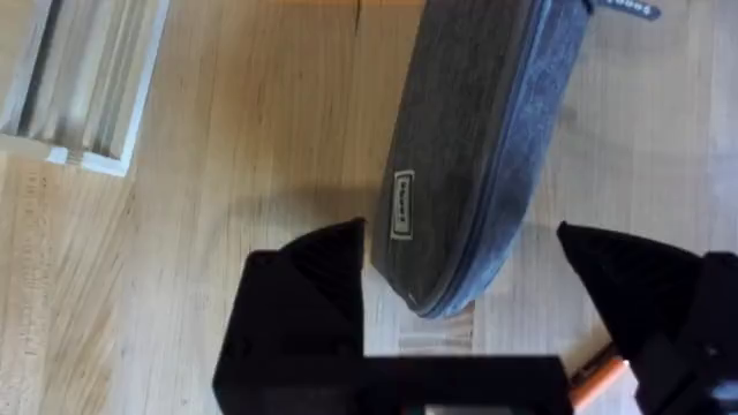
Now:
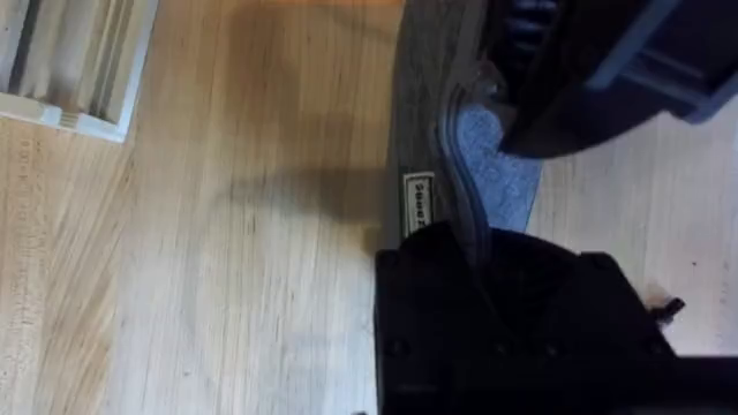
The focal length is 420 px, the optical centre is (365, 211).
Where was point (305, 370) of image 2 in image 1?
hidden
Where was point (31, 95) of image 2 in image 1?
[39, 137]
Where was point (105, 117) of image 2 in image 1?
[108, 153]
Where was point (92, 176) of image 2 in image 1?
[95, 210]
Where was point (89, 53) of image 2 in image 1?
[93, 94]
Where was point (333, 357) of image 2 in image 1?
hidden
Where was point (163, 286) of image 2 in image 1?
[162, 315]
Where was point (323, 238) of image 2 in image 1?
hidden
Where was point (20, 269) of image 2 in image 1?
[24, 301]
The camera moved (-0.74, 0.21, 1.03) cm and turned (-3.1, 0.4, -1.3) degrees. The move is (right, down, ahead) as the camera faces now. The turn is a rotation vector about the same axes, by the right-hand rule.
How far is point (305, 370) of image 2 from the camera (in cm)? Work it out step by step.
Same point in image 1: hidden, so can't triangulate
Estimated depth ≈ 26.2 cm
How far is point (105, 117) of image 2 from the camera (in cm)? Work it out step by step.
Same point in image 1: (108, 153)
Lens distortion: small
Without the rotation = (108, 153) rotated by (3.1, -0.4, 1.3) degrees = (103, 123)
Shift in y = 123 - 117 = 6 px, too small to triangulate
Estimated depth ≈ 26.1 cm
